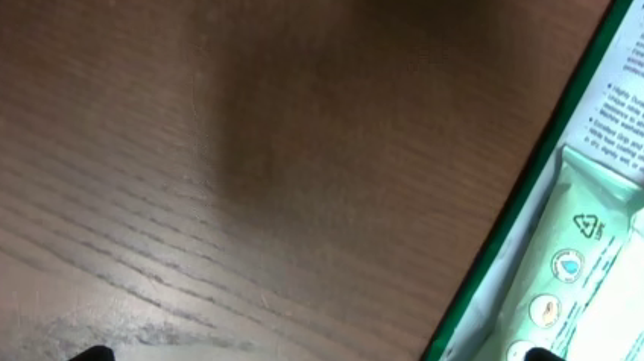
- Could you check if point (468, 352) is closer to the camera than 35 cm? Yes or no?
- Yes.
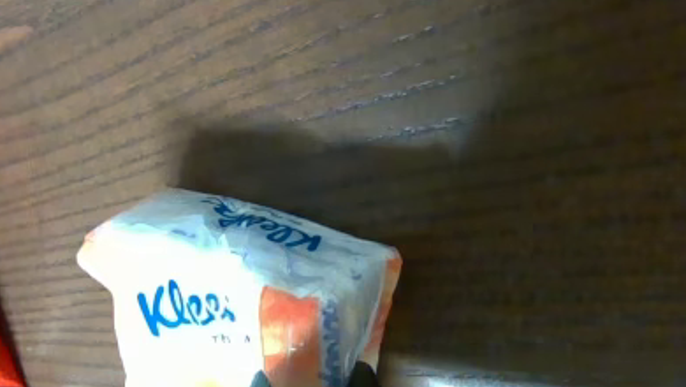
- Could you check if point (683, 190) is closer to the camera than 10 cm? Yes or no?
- Yes.
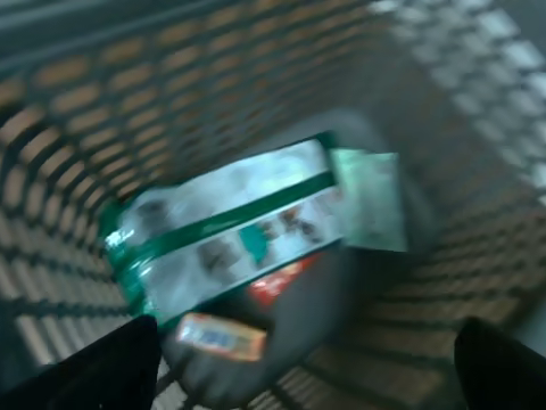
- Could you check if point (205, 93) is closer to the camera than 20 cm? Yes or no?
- No.
